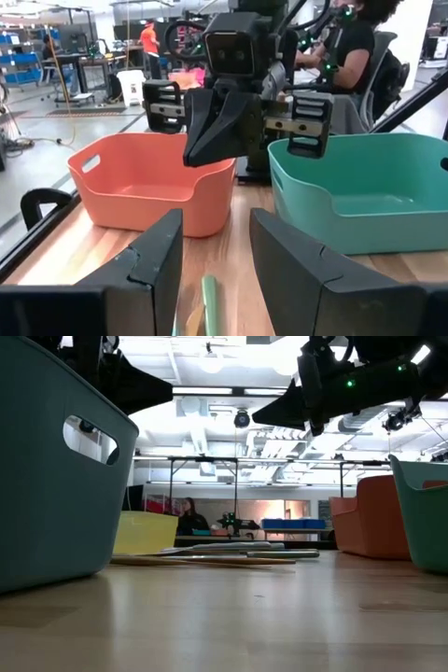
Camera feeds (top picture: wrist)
| Up/down (gripper camera) from the gripper axis to the pale green utensil at 209,304 | down |
| depth of the pale green utensil at 209,304 | 0.359 m |
